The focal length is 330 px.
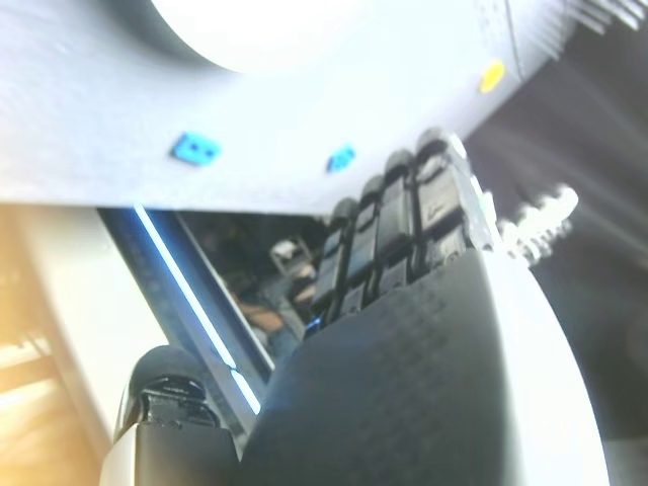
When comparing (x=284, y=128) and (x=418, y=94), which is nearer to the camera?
(x=284, y=128)

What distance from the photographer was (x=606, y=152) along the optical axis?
33.24 inches

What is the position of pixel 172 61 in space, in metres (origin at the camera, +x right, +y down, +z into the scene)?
(-0.134, -0.153, 0.255)

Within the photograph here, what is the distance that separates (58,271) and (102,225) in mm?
126

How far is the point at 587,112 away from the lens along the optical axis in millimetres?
835

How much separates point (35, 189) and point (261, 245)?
1355 millimetres

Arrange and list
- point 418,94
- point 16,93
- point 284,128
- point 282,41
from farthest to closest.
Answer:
point 418,94
point 284,128
point 282,41
point 16,93

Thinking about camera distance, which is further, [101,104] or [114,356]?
[114,356]

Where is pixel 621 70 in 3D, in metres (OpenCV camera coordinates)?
(0.651, -0.447, 0.770)

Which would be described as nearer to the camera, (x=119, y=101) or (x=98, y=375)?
(x=119, y=101)

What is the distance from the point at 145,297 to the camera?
531 mm

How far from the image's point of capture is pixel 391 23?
372 millimetres

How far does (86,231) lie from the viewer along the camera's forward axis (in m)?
0.54

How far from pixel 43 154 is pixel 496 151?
1.00 meters

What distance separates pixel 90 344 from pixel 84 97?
1.156 ft

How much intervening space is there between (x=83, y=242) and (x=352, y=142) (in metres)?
0.46

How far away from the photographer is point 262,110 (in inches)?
14.00

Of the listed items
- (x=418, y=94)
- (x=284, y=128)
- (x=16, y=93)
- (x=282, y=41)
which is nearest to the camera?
(x=16, y=93)

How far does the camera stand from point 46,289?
45.1 cm

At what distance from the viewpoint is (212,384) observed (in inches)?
19.81

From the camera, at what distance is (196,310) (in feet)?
1.86

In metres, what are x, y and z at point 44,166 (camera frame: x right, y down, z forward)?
(-0.236, -0.072, 0.255)

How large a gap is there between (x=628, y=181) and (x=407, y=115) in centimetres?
68.1
